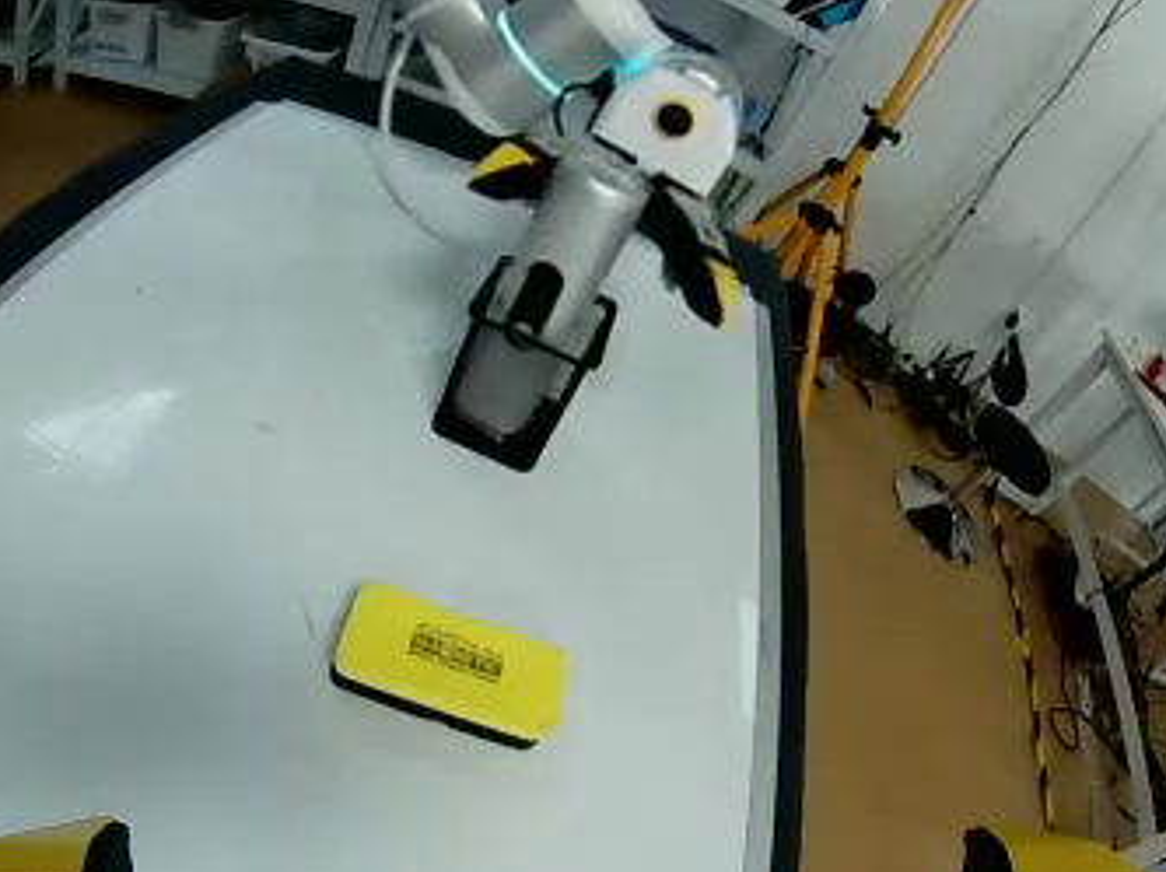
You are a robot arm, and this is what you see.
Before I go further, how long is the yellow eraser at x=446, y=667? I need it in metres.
0.108 metres

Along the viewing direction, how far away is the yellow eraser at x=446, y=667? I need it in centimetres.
34.0 centimetres

